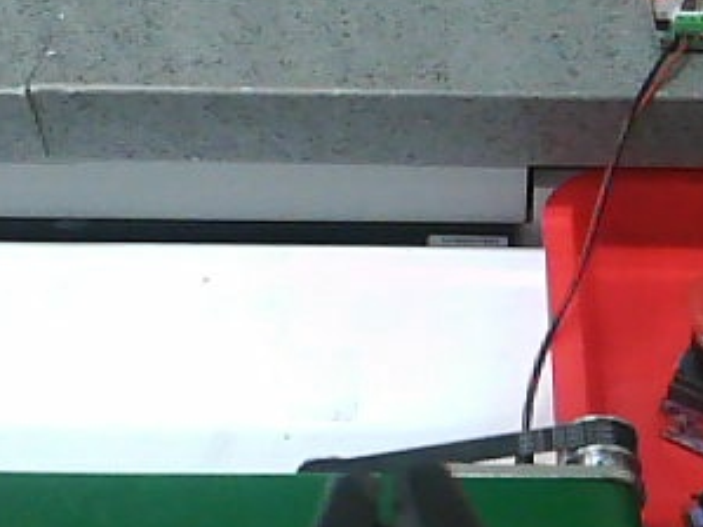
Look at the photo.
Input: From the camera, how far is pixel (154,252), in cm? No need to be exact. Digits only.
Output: 57
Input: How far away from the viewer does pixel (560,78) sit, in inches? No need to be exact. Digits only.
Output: 19
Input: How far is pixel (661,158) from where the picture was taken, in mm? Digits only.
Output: 502
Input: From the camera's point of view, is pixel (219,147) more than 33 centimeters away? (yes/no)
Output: yes
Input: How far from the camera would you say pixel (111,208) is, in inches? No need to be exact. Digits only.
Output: 22
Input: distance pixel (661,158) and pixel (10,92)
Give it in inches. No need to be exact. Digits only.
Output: 11
